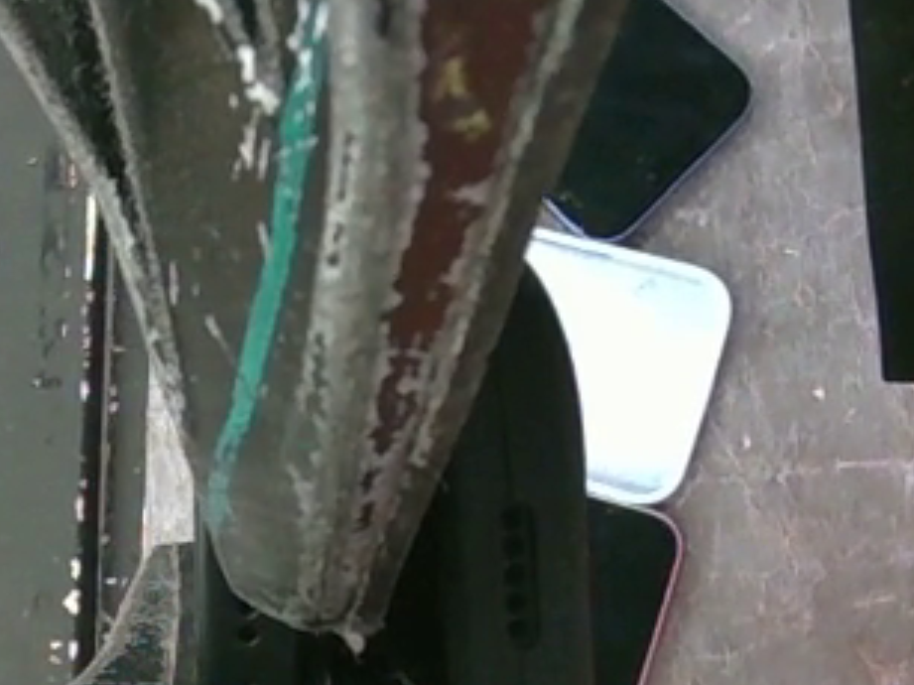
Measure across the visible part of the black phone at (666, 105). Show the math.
Physical size ≈ 7.0 cm
Opposite edges: (611, 240), (698, 31)
Size in the image = √((698 - 611)² + (240 - 31)²) = 226 px
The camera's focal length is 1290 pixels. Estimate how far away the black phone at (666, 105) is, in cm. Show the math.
Distance from the camera = focal length × physical size / size in the image = 1290 × 7.0 / 226 = 40.0 cm
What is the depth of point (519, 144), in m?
0.05
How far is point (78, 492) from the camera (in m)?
0.46
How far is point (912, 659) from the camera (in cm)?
39.0
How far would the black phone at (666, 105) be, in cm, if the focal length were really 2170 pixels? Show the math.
Distance from the camera = focal length × physical size / size in the image = 2170 × 7.0 / 226 = 67.2 cm
